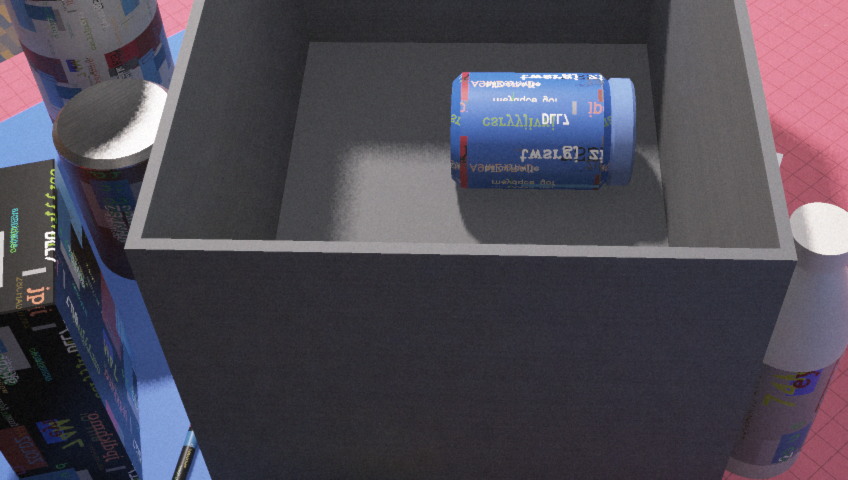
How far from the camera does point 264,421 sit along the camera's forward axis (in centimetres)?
54.8

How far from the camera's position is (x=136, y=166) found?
2.096 ft

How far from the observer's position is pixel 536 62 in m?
0.83

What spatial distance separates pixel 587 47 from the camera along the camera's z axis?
2.753 ft

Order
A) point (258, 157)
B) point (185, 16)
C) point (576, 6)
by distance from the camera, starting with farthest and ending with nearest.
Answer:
1. point (185, 16)
2. point (576, 6)
3. point (258, 157)

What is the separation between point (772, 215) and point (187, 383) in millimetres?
267

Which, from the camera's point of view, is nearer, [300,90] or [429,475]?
[429,475]

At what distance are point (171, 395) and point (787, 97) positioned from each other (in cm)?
46.6

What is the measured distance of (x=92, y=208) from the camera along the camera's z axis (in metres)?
0.67

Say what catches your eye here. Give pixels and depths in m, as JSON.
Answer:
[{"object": "jar", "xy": [542, 131], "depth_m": 0.697}]

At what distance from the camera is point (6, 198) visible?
21.14 inches

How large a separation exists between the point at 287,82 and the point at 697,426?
14.71 inches

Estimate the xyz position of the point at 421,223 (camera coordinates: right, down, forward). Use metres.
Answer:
(-0.002, -0.011, 0.737)

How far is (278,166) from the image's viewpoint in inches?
29.10

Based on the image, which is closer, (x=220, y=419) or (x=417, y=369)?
(x=417, y=369)

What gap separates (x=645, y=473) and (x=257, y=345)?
208mm

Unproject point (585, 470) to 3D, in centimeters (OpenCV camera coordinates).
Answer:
(8.0, 11.5, 56.9)

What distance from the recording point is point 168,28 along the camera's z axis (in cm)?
87.7
